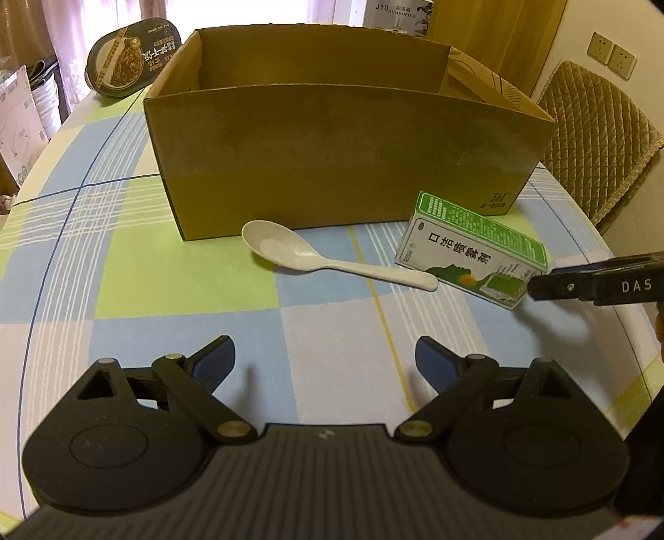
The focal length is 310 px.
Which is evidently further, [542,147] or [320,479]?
[542,147]

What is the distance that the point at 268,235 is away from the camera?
0.775ft

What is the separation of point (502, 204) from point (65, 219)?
1.530 feet

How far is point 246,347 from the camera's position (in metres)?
0.195

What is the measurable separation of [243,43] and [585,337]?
1.581 ft

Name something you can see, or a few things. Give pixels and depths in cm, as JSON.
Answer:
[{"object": "white plastic spoon", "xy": [324, 263], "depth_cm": 24.0}, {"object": "large open brown cardboard box", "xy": [332, 166], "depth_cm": 21.1}, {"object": "printed lid", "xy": [133, 61], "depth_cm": 36.6}]

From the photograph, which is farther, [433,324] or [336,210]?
[336,210]

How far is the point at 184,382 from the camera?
0.078 m

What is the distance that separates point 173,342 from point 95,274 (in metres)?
0.102

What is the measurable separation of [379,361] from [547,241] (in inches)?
10.30

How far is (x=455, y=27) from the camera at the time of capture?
23.10 inches

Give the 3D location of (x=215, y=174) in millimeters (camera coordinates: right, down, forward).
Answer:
(-78, -64, 194)

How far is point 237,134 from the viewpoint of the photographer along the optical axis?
17.2 centimetres

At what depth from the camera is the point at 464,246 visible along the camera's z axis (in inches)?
8.44

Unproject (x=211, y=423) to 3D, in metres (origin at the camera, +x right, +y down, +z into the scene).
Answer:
(-0.028, 0.035, 0.062)

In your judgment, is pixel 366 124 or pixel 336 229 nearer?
pixel 366 124

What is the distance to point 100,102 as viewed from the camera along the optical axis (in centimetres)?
38.1

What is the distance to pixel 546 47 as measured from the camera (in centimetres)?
64.6
